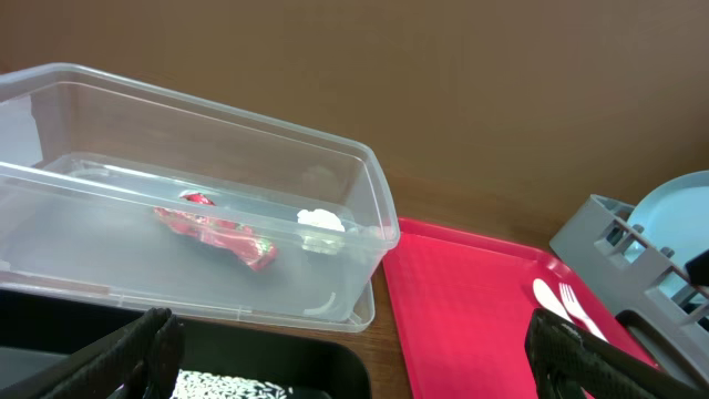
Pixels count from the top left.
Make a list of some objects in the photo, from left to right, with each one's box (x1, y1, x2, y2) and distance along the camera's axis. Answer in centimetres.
1. clear plastic container: [0, 64, 400, 325], 20.8 cm
2. black bin: [0, 290, 371, 399], 21.2 cm
3. red candy wrapper: [154, 193, 277, 272], 24.8 cm
4. white crumpled object: [297, 208, 346, 255], 24.7 cm
5. red tray: [383, 218, 654, 399], 38.8 cm
6. gray dish rack: [551, 195, 709, 388], 46.2 cm
7. white plastic fork: [559, 283, 607, 342], 44.8 cm
8. light blue plate: [628, 171, 709, 296], 51.7 cm

